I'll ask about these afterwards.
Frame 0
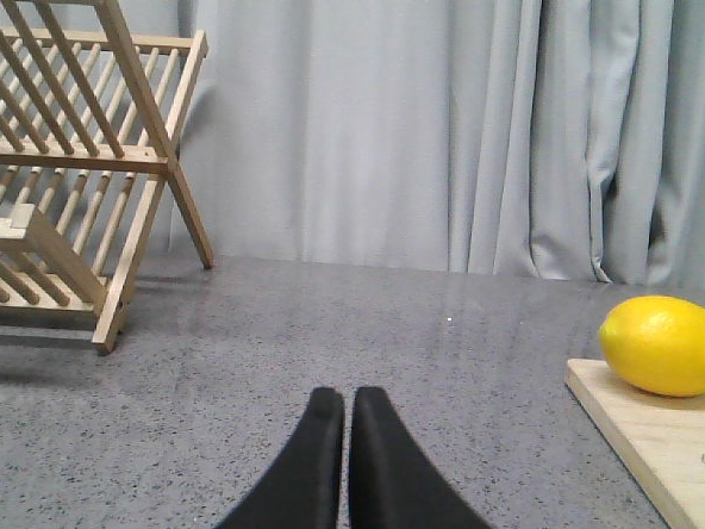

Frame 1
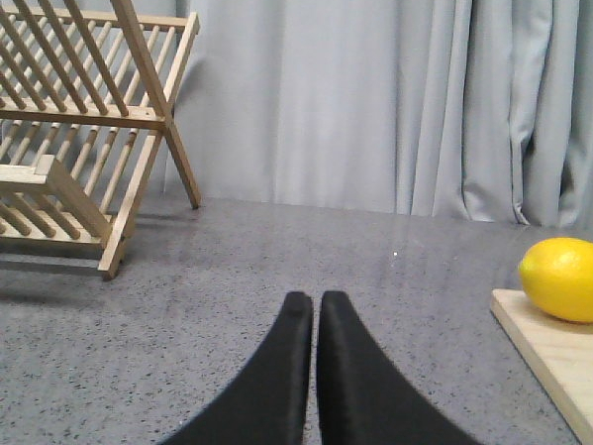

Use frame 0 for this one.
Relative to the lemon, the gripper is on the left.
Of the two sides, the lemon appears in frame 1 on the right.
